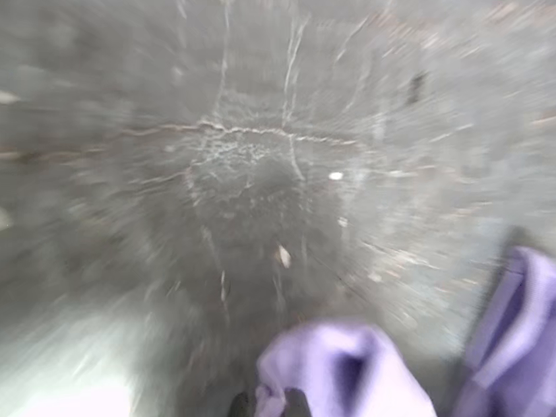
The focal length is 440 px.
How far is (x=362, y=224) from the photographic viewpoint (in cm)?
13.8

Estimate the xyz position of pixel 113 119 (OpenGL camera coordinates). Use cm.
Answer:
(-3.7, 1.9, -9.7)

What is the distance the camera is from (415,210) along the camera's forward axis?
5.81 inches

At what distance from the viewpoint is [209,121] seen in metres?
0.11

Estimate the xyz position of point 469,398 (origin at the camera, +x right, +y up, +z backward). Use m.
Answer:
(0.075, -0.068, -0.180)

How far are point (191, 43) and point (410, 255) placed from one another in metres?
0.10

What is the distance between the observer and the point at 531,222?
179 millimetres

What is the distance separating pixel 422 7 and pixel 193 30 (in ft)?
0.24

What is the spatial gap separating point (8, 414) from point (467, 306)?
5.89 inches

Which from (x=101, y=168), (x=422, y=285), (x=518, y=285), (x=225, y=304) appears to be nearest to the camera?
(x=101, y=168)

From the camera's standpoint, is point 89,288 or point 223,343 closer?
point 89,288

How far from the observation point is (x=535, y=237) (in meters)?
0.18

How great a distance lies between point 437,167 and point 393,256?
0.03 metres

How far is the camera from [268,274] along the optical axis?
0.412ft

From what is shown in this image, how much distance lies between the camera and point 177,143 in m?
0.10

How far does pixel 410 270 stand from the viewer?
0.15m

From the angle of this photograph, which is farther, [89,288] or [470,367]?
[470,367]

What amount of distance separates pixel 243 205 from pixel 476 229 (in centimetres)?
9.4

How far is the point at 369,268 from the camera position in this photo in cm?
14.3

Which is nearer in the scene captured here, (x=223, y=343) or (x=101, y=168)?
(x=101, y=168)

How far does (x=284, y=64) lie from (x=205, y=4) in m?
0.03

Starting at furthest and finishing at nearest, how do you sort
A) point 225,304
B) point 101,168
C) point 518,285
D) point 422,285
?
1. point 518,285
2. point 422,285
3. point 225,304
4. point 101,168

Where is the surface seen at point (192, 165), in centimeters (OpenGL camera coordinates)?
(-2.1, 1.0, -10.8)
